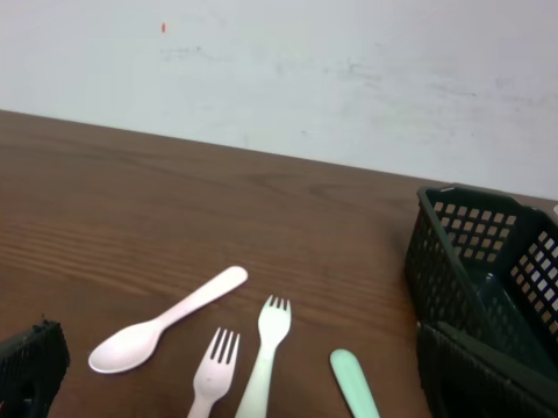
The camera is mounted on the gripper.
Right now, the fork at pixel (213, 379) is 19.2 centimetres from the gripper tips.
In the pointing direction, the distance still to close between the jaws and the handle at pixel (233, 276) is 22.0 centimetres.
Seen from the wrist camera, the handle at pixel (233, 276) is offset from the fingertips by 0.4 centimetres to the left.
To line the gripper up with the spoon at pixel (124, 350), it should move 8.1 centimetres to the left and 14.1 centimetres down.
Along the tool axis, the spoon at pixel (124, 350) sits beyond the tool tip by 13.0 centimetres.
